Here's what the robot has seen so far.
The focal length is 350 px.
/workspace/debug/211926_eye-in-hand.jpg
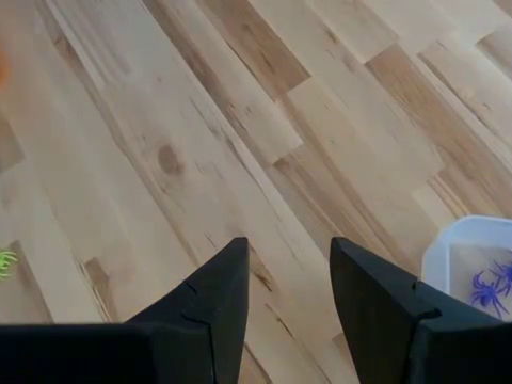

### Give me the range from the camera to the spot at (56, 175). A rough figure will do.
13 inches

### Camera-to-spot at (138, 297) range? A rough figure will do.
12 inches

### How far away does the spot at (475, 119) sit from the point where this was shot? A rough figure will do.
11 inches

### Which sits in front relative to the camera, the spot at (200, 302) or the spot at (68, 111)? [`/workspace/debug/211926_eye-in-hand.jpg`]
the spot at (200, 302)

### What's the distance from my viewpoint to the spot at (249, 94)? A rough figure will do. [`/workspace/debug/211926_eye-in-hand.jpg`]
13 inches

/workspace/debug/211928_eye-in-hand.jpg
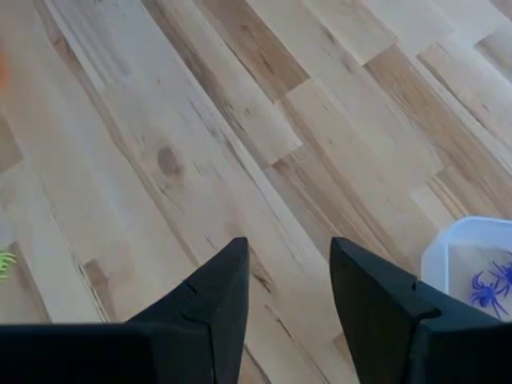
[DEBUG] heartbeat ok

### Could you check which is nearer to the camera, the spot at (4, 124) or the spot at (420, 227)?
the spot at (420, 227)

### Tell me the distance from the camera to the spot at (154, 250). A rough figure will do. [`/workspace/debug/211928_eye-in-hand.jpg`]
12 inches

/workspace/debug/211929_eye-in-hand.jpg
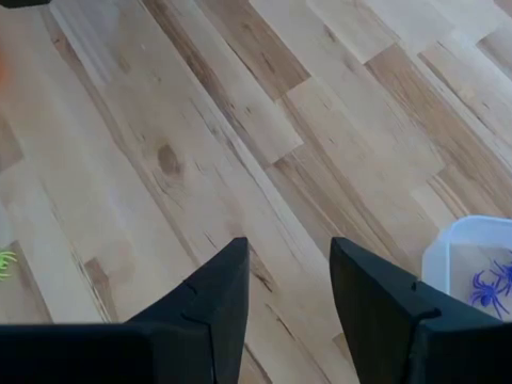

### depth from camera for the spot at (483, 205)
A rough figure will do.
11 inches

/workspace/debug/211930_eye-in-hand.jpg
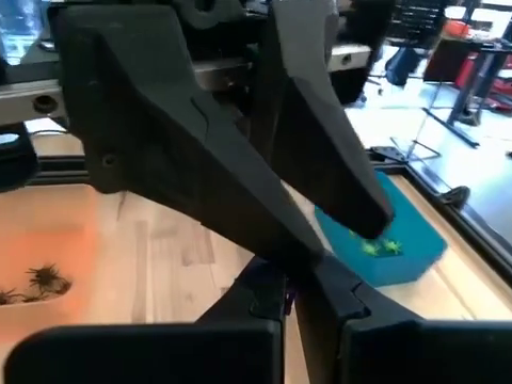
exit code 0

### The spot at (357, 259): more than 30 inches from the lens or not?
no

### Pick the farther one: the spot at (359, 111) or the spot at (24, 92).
the spot at (359, 111)

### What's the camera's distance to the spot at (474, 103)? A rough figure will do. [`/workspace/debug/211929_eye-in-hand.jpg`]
12 inches

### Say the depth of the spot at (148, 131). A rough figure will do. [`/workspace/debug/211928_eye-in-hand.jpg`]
13 inches

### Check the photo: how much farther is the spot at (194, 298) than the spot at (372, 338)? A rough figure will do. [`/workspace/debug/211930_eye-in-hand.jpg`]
15 inches

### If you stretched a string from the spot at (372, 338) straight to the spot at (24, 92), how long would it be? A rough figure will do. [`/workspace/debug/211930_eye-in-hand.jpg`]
4 inches

